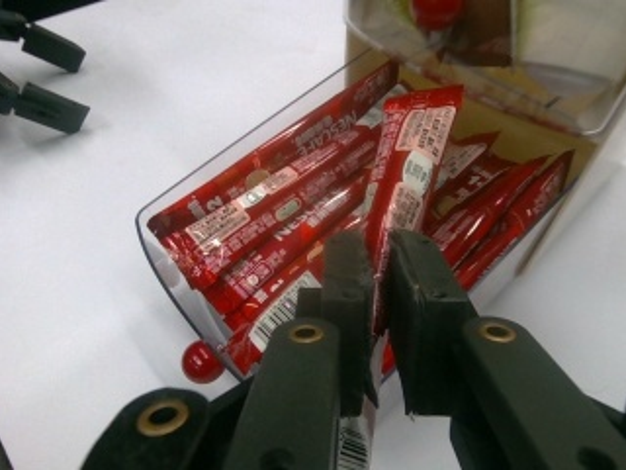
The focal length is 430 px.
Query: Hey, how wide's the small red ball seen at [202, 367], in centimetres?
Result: 1.6 cm
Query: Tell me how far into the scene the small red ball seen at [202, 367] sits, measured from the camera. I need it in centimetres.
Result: 16.4 cm
